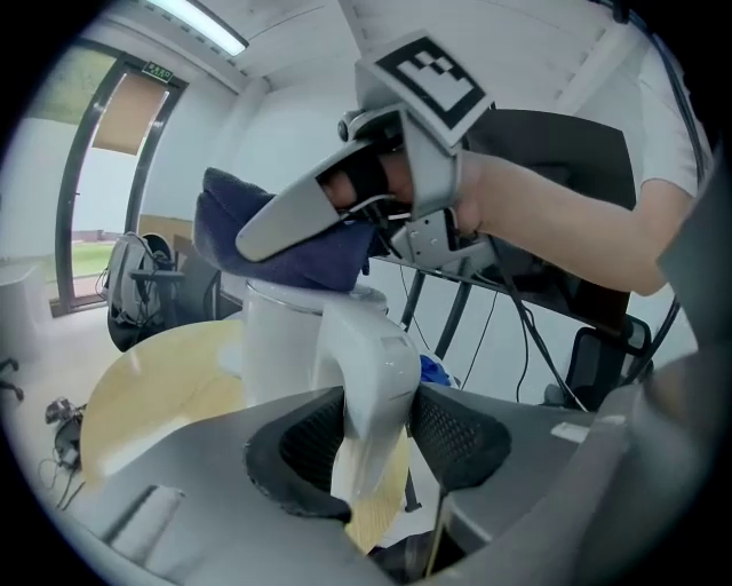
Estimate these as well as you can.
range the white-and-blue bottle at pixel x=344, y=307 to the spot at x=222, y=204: white-and-blue bottle not visible
the spot at x=386, y=195 depth value: 4.4 inches
the spot at x=443, y=180 distance from viewpoint: 3.9 inches
pixel of the kettle: x=281, y=342
